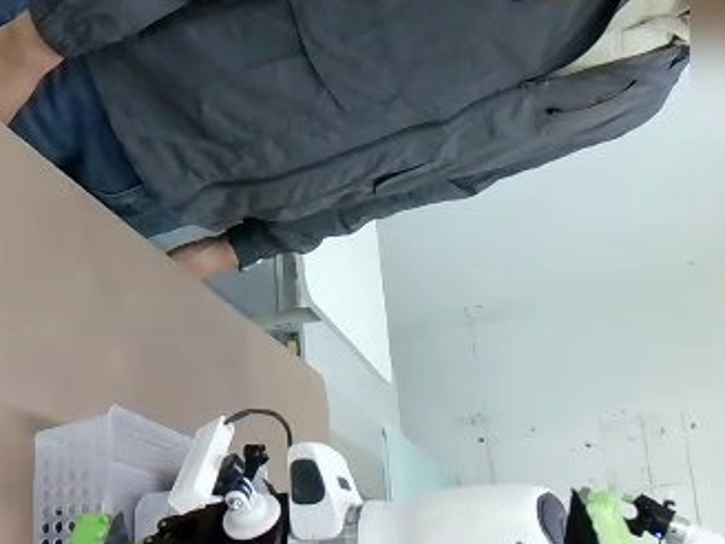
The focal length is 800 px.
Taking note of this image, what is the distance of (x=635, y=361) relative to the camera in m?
3.448

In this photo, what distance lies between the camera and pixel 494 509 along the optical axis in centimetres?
48.0

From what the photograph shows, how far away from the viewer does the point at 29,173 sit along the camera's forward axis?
1.975 ft

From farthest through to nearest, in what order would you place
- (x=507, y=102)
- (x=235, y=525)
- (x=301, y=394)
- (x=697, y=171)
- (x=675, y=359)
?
(x=675, y=359) → (x=697, y=171) → (x=301, y=394) → (x=507, y=102) → (x=235, y=525)

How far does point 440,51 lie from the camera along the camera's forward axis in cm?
69.1

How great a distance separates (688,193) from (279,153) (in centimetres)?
277.3

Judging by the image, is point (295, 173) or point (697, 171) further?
point (697, 171)

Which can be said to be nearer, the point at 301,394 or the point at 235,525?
the point at 235,525

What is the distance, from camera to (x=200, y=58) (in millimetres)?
700

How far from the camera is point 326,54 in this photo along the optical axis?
68.9 cm

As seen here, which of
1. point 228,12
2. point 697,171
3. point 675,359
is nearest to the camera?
point 228,12

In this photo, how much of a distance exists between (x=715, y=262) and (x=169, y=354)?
128.83 inches

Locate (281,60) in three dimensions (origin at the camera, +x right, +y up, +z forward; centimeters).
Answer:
(-7.1, 19.0, 70.2)

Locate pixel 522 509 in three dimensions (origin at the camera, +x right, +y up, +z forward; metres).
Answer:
(0.101, -0.146, 0.477)

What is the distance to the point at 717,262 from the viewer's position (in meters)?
3.483

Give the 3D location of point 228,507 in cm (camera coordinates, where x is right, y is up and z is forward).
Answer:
(-8.4, -15.0, 49.1)

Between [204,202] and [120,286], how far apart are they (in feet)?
0.522

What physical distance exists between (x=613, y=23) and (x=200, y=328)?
529 millimetres

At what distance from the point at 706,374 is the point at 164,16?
3.206 metres

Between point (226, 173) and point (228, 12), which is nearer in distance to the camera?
point (228, 12)

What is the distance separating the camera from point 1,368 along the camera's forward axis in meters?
0.526

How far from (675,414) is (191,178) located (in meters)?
3.029

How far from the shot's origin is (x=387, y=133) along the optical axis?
30.05 inches
